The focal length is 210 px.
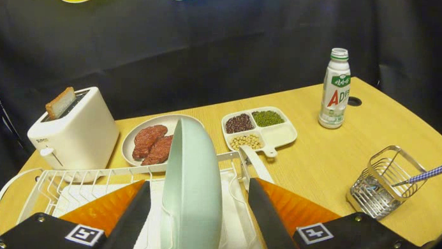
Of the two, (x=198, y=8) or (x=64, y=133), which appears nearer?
(x=64, y=133)

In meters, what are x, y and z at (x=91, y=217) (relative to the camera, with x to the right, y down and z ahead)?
(-0.065, 0.059, 0.084)

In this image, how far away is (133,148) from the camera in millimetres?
429

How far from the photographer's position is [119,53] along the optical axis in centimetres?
56.2

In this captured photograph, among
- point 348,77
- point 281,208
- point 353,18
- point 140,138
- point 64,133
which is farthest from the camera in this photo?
point 353,18

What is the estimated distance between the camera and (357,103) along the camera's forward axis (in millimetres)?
500

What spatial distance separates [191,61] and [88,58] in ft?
1.12

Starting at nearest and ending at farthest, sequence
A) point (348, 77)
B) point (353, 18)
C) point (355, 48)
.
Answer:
point (348, 77), point (353, 18), point (355, 48)

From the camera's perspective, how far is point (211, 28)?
0.59m

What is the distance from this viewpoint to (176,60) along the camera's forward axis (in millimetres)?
621

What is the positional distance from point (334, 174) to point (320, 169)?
0.03 meters

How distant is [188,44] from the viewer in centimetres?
60.4

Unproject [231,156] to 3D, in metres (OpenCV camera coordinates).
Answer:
(0.015, 0.054, 0.299)

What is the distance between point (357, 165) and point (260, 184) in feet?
0.95

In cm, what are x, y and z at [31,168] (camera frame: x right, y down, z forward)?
(-50.5, 16.1, 37.8)

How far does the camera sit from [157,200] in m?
0.31

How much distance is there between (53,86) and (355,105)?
96.0 cm

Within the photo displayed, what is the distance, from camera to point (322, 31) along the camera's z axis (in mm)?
664

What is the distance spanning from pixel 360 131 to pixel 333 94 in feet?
0.43

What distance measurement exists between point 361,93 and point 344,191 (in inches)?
17.08

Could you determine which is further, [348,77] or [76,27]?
[76,27]

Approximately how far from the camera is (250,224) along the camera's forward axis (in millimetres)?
267

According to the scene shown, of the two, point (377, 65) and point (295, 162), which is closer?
point (295, 162)
